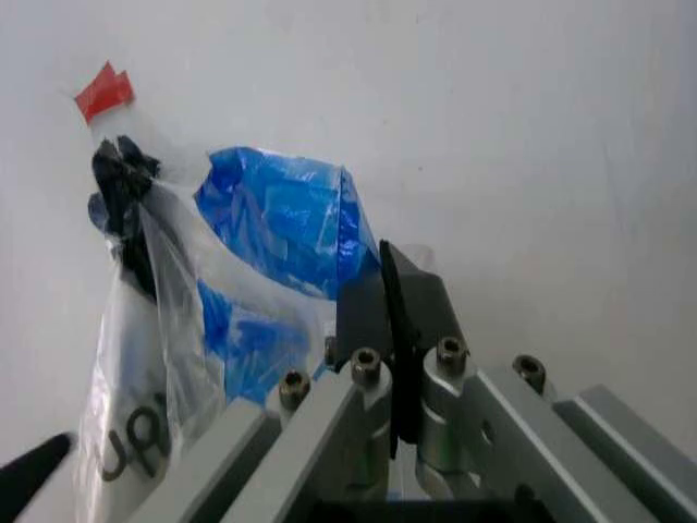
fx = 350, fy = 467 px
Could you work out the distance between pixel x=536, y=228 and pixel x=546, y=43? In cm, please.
It's about 11.9 centimetres.
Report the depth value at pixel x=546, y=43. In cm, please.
The depth is 29.5 centimetres.
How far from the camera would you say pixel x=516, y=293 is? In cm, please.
Estimated at 34.1 centimetres.
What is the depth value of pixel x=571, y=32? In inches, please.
I'd say 11.5 inches.
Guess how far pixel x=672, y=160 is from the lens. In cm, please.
It's roughly 30.3 centimetres from the lens.
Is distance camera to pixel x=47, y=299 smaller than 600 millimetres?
yes
